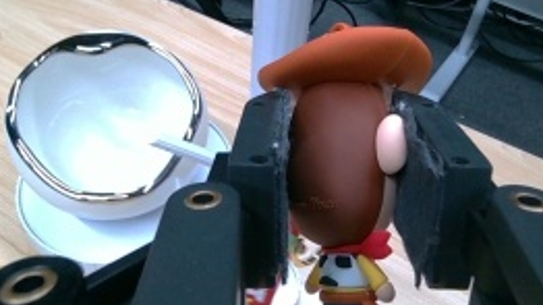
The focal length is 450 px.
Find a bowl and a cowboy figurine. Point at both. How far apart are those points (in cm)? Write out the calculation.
Bowl: pixel (106, 94), depth ≈ 35.5 cm
Cowboy figurine: pixel (343, 71), depth ≈ 10.0 cm
Gap across the image ≈ 16.3 cm
Depth gap = 35.5 - 10.0 = 25.5 cm
Straight-line distance = sqrt(gap across the image^2 + depth gap^2) = sqrt(16.3^2 + 25.5^2) = 30.3 cm
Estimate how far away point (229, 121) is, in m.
0.442
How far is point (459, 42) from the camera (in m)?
1.775
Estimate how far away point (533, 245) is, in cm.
6.0
